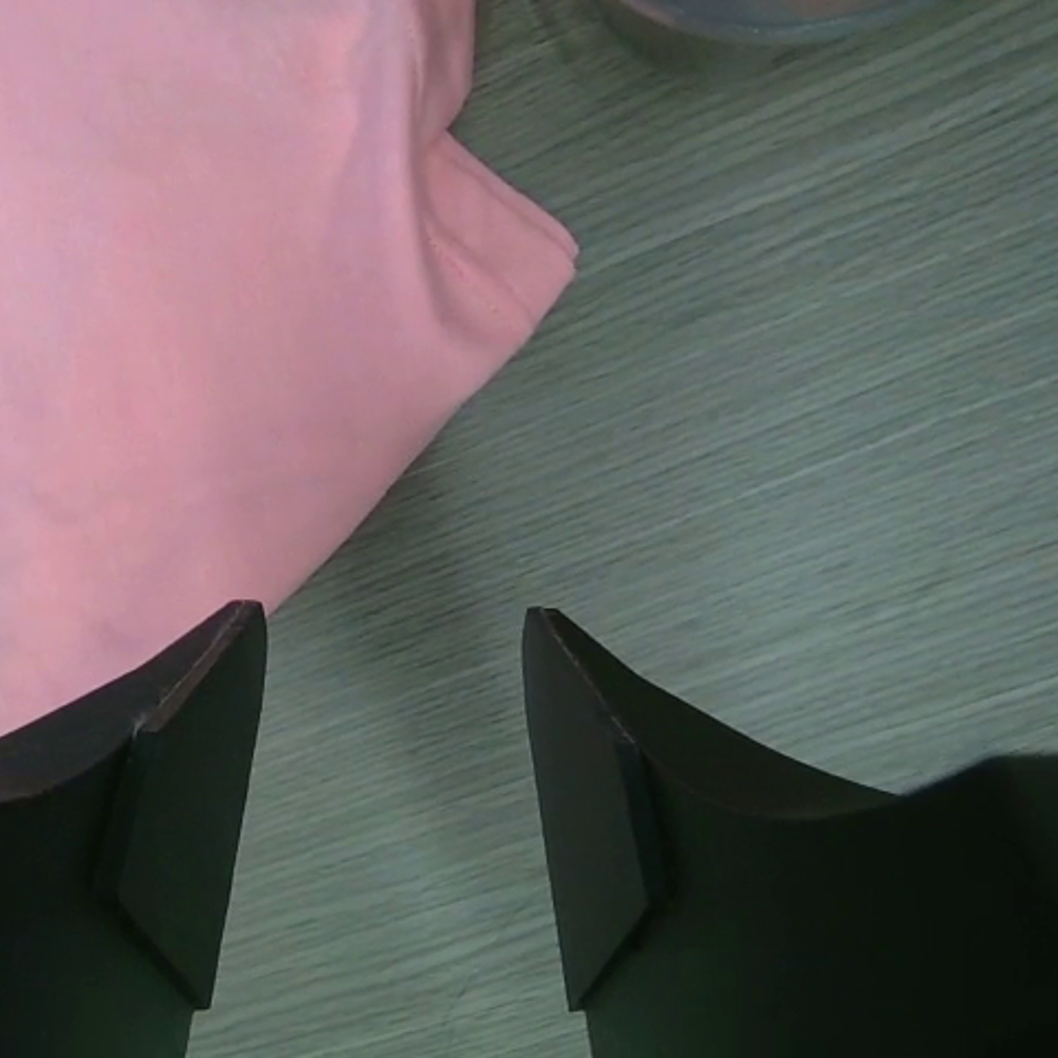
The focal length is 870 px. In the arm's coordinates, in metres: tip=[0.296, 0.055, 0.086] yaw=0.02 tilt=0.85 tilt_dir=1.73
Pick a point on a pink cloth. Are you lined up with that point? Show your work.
Pink cloth: pixel (95, 298)
Where the gripper would land if it went straight down: (439, 589)
Gap right in the image ~ -0.092 m
Gap up in the image ~ 0.076 m
Image right, in the arm's axes = (cos(yaw), sin(yaw)) = (cos(0.02), sin(0.02)) = (1.000, 0.020)
Image up, in the arm's axes = (-sin(yaw), cos(yaw)) = (-0.020, 1.000)
Move = gap right * image right + gap up * image up = -0.092 * (1.000, 0.020) + 0.076 * (-0.020, 1.000) = (-0.094, 0.074) m
New position = tip + move = (0.296, 0.055) + (-0.094, 0.074) = (0.202, 0.129) m
Distance to move = sqrt((-0.094)**2 + 0.074**2) = 0.120 m
Lined up (within 0.02 m)? 0.120 >= 0.02, so no
